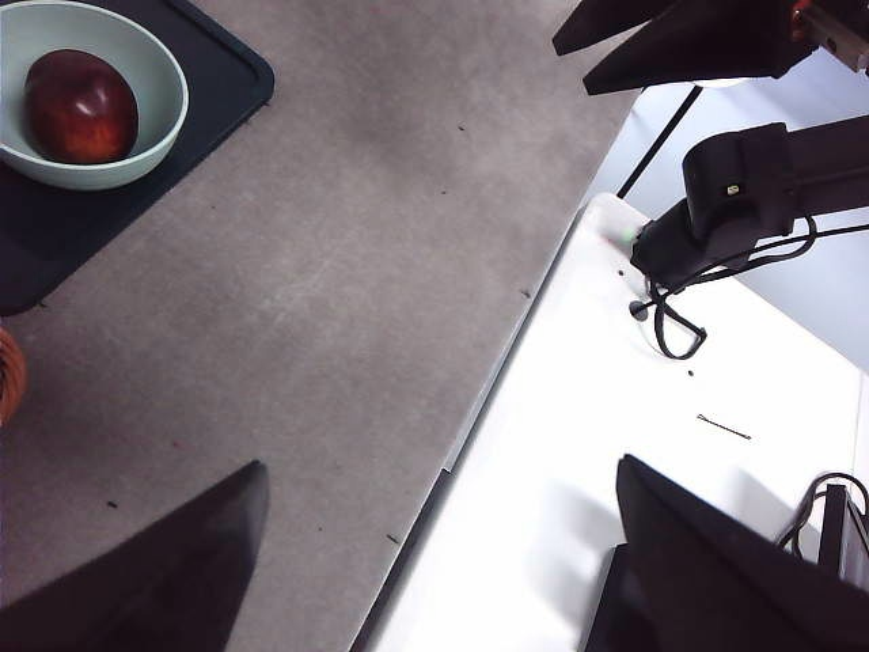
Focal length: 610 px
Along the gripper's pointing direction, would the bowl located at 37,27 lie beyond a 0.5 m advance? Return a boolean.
false
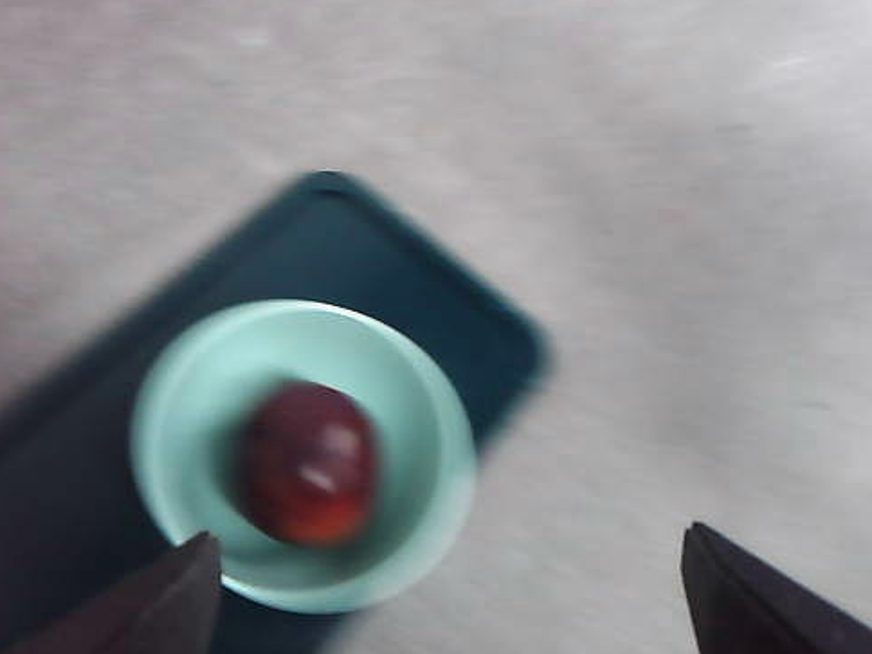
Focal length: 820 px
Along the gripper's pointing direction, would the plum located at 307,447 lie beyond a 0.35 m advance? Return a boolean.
false
